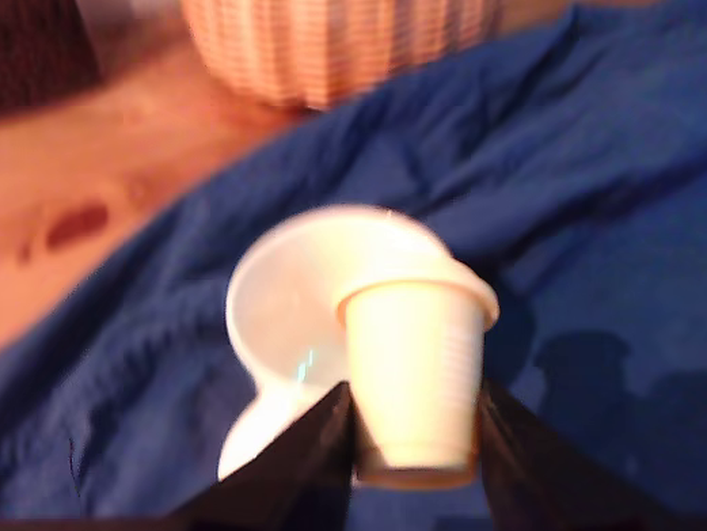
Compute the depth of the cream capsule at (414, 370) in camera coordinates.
Approx. 0.112 metres.

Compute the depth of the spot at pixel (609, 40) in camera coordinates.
Approx. 0.417 metres.

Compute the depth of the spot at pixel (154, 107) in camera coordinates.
Approx. 0.428 metres.

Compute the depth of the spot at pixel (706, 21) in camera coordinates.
Approx. 0.414 metres.

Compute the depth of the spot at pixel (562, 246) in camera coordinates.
Approx. 0.305 metres.

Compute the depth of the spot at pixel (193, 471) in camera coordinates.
Approx. 0.251 metres.

